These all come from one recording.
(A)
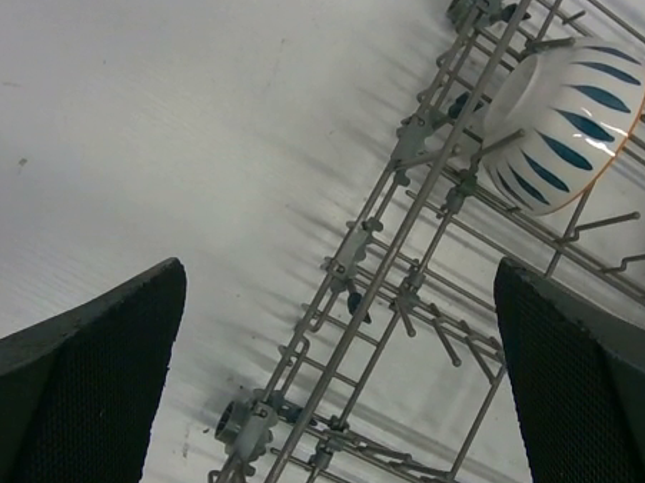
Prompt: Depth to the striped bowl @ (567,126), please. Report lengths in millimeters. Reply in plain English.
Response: Around 277 mm.

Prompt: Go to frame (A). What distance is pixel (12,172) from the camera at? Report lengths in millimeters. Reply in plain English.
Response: Approximately 359 mm.

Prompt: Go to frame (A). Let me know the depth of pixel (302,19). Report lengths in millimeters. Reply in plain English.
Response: About 380 mm.

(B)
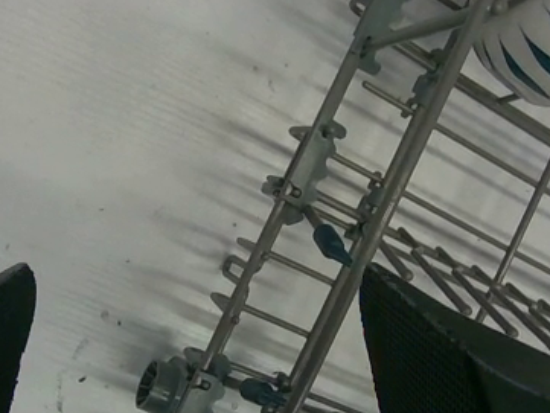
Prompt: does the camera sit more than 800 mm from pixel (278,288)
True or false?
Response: false

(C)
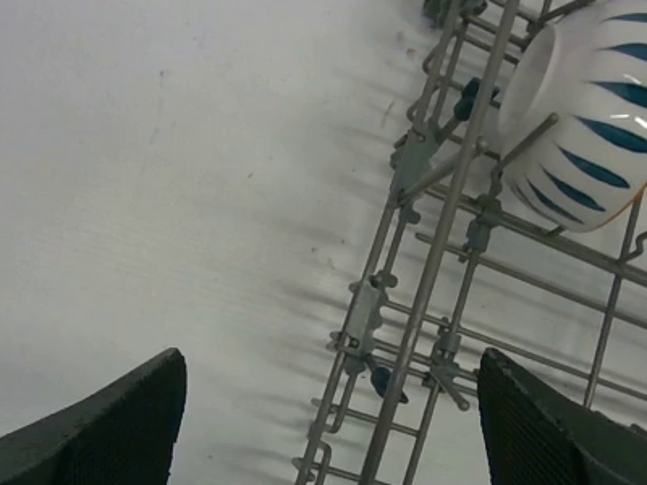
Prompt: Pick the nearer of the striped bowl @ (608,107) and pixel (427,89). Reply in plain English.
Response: The striped bowl @ (608,107) sits closer.

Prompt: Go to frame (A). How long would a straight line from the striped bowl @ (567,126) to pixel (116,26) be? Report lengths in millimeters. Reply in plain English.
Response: It's about 286 mm.

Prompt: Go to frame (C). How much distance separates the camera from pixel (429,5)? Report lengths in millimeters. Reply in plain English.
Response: Somewhere near 379 mm.

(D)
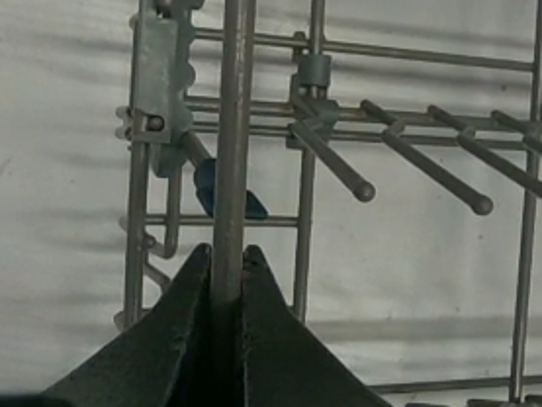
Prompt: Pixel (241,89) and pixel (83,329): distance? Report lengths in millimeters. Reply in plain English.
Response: About 174 mm apart.

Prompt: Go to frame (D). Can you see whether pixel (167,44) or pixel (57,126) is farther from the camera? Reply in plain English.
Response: The farther one is pixel (57,126).

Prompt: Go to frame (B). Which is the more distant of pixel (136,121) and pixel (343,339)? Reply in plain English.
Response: Pixel (136,121), it's more distant.

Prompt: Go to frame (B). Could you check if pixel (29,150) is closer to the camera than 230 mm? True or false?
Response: false

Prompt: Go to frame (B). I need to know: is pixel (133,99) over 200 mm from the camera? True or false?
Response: true

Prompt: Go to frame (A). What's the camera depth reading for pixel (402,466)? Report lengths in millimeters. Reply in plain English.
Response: I'd estimate 401 mm.

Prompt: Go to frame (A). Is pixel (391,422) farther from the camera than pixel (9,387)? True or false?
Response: true

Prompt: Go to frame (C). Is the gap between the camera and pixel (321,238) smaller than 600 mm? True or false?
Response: true

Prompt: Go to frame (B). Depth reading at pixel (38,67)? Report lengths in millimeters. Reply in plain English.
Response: Maybe 290 mm.

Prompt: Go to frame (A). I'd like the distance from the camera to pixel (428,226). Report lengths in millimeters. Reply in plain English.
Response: It's 394 mm away.

